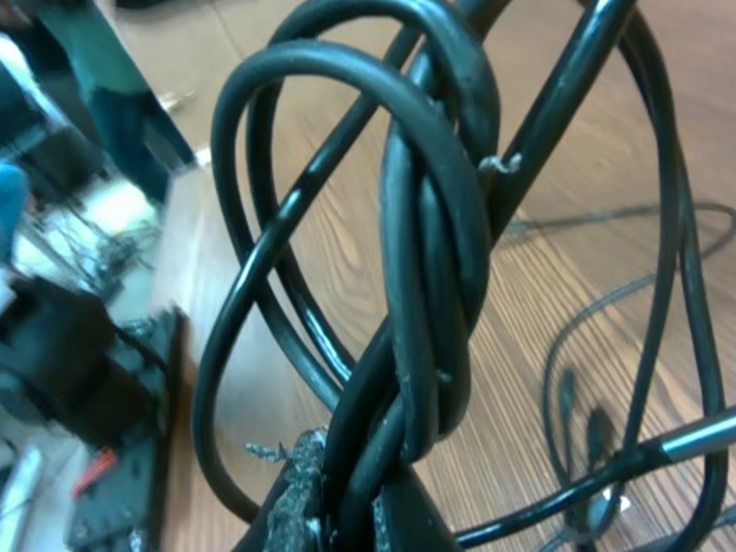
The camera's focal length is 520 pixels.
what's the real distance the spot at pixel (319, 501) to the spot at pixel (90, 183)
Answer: 391 centimeters
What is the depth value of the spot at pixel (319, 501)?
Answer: Depth: 7 centimeters.
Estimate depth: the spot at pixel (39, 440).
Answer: 184 centimeters from the camera.
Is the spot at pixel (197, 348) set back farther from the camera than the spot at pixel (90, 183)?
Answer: nope
